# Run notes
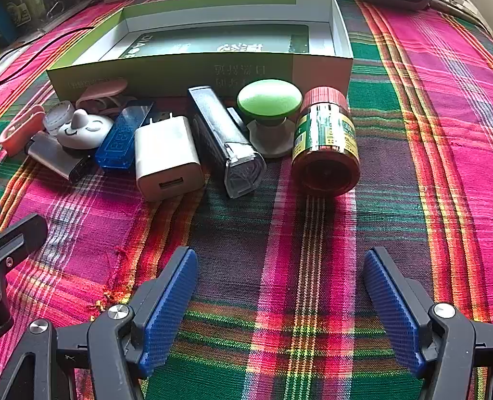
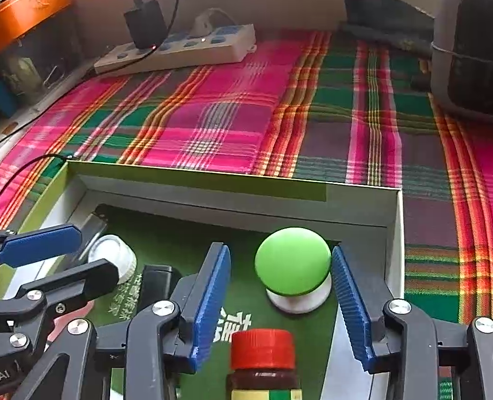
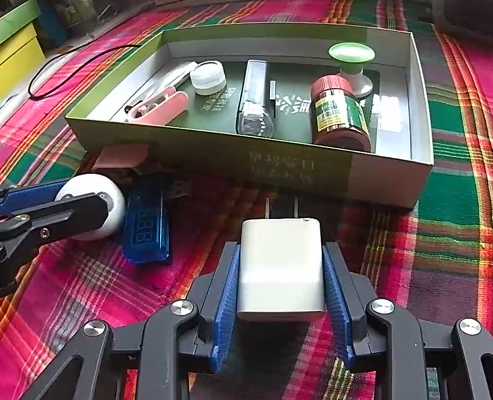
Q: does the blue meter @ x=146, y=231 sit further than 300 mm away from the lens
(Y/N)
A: N
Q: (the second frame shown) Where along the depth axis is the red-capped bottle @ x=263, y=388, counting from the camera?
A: 95 mm
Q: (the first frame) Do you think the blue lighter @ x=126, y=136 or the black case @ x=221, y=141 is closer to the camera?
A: The black case
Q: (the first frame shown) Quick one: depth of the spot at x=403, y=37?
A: 251 mm
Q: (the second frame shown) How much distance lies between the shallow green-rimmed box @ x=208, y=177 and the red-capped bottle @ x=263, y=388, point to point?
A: 114 mm
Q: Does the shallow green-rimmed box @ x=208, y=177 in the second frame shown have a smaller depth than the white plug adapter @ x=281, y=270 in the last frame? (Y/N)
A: N
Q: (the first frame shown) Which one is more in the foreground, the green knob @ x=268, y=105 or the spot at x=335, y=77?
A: The green knob @ x=268, y=105
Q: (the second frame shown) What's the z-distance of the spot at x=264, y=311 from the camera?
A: 144 mm
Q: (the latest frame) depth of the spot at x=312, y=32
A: 214 mm
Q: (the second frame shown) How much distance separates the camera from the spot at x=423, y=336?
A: 60 mm
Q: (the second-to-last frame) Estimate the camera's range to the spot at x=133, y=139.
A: 268 mm
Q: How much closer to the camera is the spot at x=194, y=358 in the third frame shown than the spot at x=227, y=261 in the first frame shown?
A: 57 mm
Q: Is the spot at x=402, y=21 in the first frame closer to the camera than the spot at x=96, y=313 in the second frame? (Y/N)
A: N
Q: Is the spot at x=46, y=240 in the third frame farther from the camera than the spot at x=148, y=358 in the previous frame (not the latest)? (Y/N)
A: Y
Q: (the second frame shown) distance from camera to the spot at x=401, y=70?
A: 264 mm
